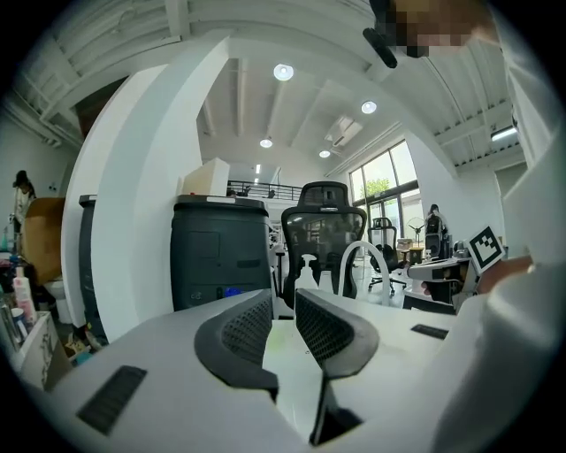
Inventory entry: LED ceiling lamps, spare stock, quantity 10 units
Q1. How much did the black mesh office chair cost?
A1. Can't tell from the photo

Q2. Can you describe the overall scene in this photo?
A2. This is a fisheye view of a bright, white-walled indoor workspace with a high beamed ceiling and round lights. Black gripper jaws sit in the foreground, with a mesh-backed office chair and a large dark container beyond them. Tall windows let in daylight on the right, and assorted items are cluttered along the left edge.

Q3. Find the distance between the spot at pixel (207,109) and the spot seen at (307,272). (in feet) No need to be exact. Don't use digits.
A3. Twenty-three feet

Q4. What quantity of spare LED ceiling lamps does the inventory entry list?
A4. 10 units

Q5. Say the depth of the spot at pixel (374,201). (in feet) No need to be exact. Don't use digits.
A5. Eighteen feet

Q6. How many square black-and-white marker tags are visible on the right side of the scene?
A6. One

